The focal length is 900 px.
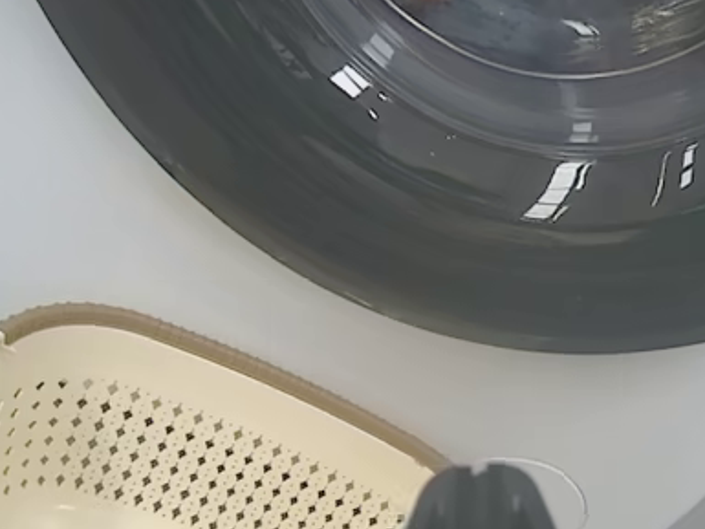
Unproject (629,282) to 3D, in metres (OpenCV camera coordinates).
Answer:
(0.134, 0.009, 0.417)

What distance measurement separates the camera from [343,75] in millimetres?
420

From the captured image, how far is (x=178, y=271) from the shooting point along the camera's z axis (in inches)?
20.49

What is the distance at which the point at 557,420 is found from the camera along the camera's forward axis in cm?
53.4

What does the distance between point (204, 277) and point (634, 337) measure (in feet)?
0.789

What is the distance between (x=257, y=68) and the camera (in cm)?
41.6

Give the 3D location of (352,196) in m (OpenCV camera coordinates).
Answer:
(0.002, -0.031, 0.433)

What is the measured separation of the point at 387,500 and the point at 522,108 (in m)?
0.247

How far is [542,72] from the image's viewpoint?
430 mm

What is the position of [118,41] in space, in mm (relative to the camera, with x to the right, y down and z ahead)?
(-98, -95, 412)

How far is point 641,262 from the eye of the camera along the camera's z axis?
0.412m

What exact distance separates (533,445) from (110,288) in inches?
10.57

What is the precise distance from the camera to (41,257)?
534 millimetres

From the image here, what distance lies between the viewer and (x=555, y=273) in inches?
16.76

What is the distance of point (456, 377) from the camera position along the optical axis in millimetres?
529
